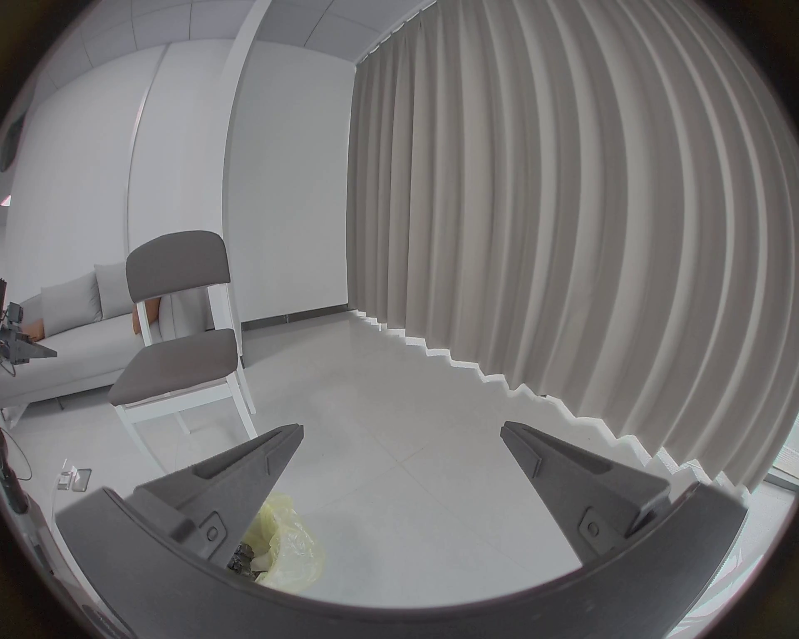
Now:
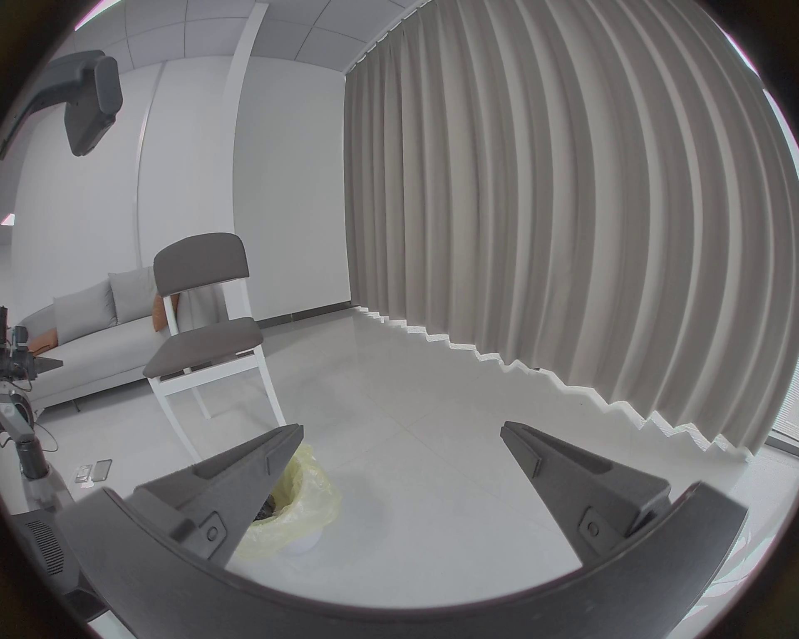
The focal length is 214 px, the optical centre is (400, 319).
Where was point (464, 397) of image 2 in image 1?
[465, 426]
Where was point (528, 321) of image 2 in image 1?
[538, 344]
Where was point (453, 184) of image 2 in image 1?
[466, 188]
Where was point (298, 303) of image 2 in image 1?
[292, 305]
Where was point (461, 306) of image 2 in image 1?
[466, 321]
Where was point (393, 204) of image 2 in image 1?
[398, 206]
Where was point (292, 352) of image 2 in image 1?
[282, 360]
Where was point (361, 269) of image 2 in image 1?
[361, 273]
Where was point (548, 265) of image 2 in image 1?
[565, 285]
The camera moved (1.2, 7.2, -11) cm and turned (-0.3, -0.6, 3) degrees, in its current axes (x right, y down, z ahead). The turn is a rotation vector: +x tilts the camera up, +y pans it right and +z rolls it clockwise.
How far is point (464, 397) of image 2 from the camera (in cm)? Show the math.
In image 1: (465, 426)
Lens distortion: too large to triangulate
Estimated depth ≈ 95.8 cm
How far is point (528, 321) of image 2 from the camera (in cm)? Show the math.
In image 1: (538, 344)
Lens distortion: too large to triangulate
Estimated depth ≈ 106.3 cm
